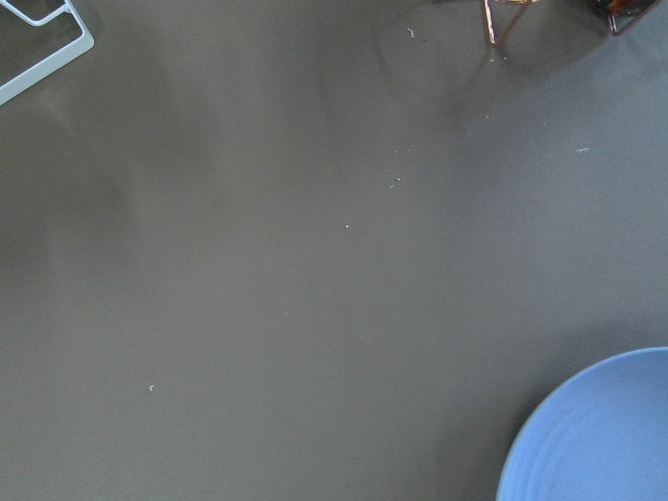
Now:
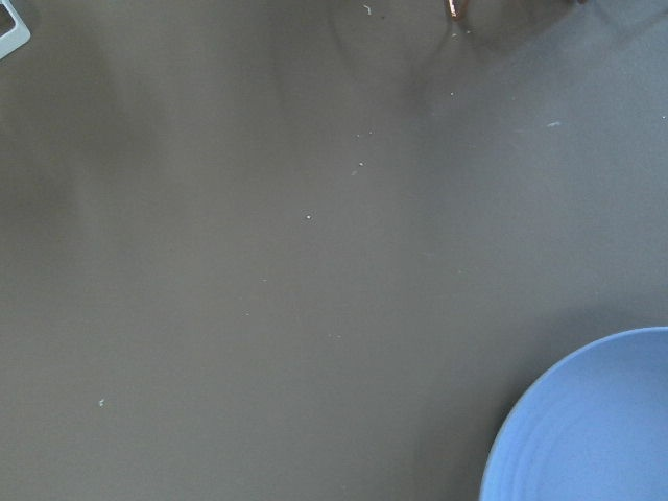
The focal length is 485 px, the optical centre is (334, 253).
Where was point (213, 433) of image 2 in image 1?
[250, 423]
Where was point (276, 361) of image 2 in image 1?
[311, 359]
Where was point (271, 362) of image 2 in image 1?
[307, 360]
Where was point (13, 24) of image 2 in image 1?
[79, 32]
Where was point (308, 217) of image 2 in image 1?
[347, 227]
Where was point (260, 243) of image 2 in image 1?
[301, 249]
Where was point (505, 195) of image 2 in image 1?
[533, 215]
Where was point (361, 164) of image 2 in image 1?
[399, 179]
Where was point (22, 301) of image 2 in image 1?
[79, 292]
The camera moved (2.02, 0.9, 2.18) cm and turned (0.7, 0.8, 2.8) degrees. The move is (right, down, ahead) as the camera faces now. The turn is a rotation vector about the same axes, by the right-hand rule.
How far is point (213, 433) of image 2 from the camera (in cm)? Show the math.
In image 1: (250, 423)
Lens distortion: small
Without the rotation = (250, 423) rotated by (-0.7, -0.8, -2.8) degrees = (251, 434)
Parallax in x = 251 − 213 = 38 px
Pixels from centre = 251 − 334 = -83 px
Depth = (focal length × move right − pixels from centre × move ahead) / parallax = (485 × 2.02 − (-83) × 2.18) / 38 = (979.7 − (-180.94)) / 38 = 1160.64 / 38 = 30.5 cm
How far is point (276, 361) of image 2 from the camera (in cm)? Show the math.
In image 1: (311, 359)
Lens distortion: small
Without the rotation = (311, 359) rotated by (-0.7, -0.8, -2.8) degrees = (310, 366)
Parallax in x = 310 − 276 = 34 px
Pixels from centre = 310 − 334 = -24 px
Depth = (focal length × move right − pixels from centre × move ahead) / parallax = (485 × 2.02 − (-24) × 2.18) / 34 = (979.7 − (-52.32)) / 34 = 1032.02 / 34 = 30.4 cm
